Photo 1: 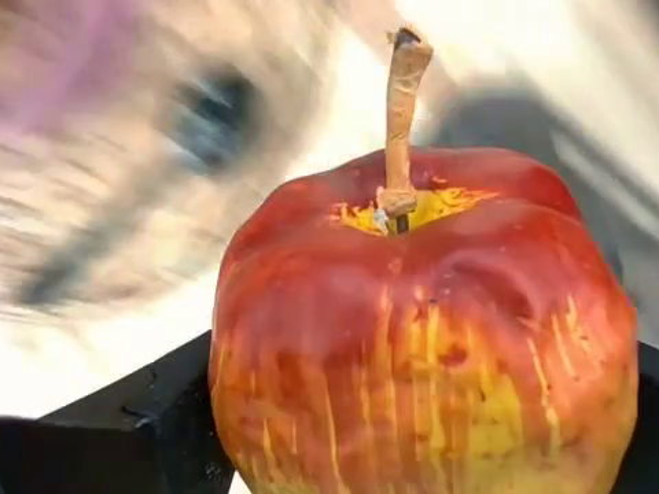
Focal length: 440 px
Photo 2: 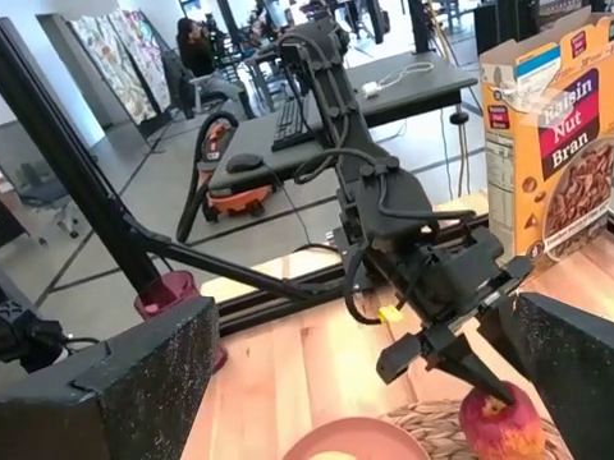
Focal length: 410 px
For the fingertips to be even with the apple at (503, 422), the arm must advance 0.188 metres.
